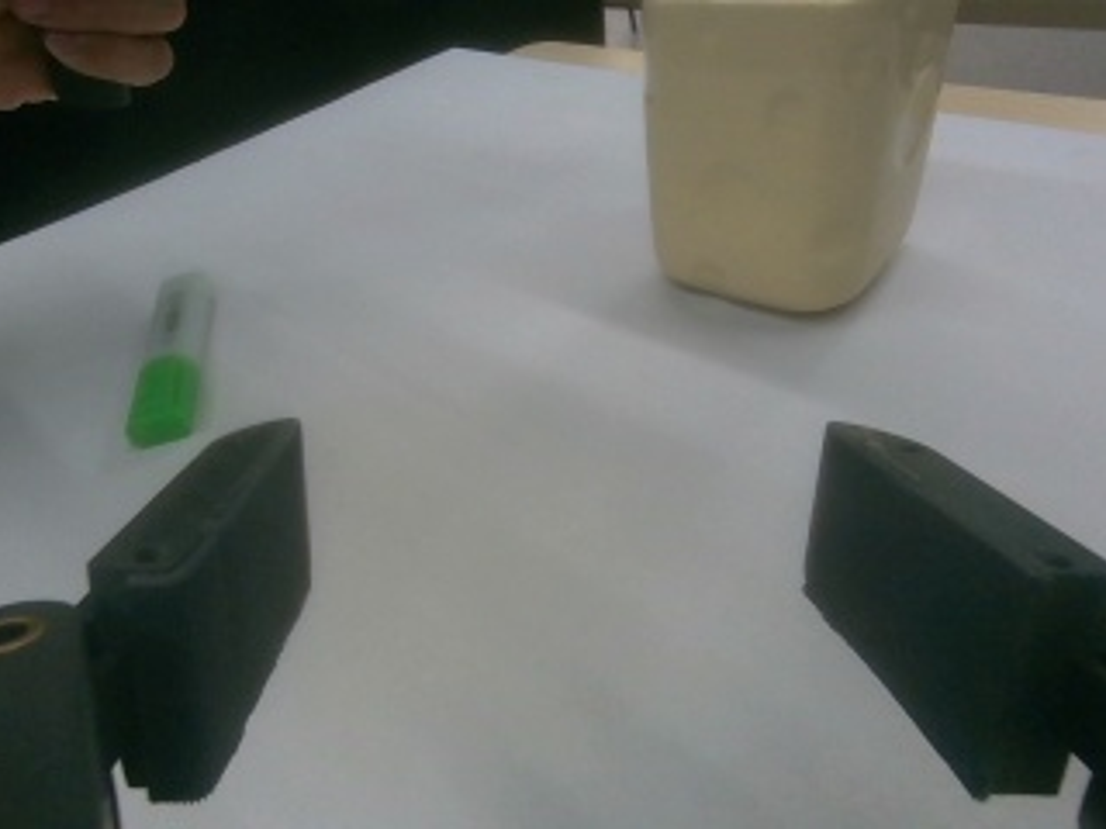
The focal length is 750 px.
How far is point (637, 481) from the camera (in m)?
0.234
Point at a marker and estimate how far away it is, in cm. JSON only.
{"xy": [167, 381], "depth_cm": 30.1}
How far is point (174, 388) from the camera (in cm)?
29.8
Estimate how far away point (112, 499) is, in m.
0.270
